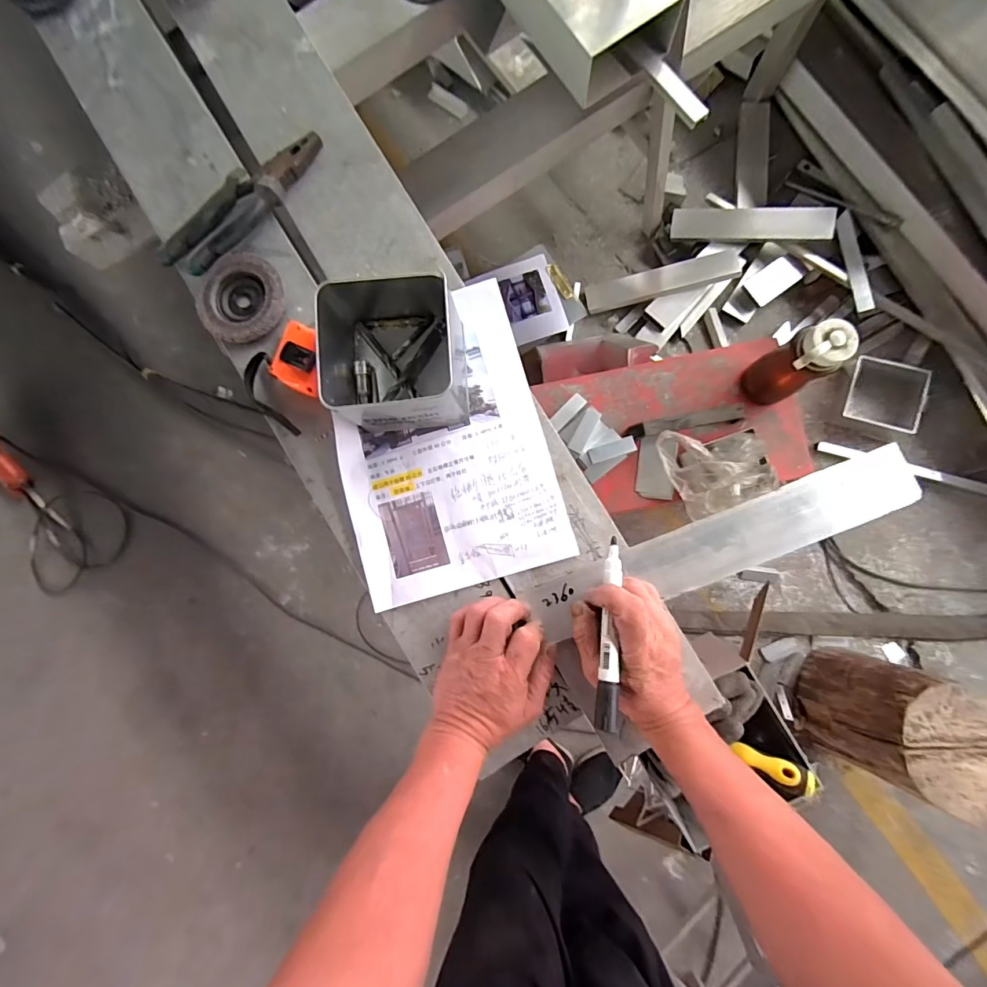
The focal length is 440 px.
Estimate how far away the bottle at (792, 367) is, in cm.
65.6
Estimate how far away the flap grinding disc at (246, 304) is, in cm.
47.2
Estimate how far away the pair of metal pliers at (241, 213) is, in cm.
47.5
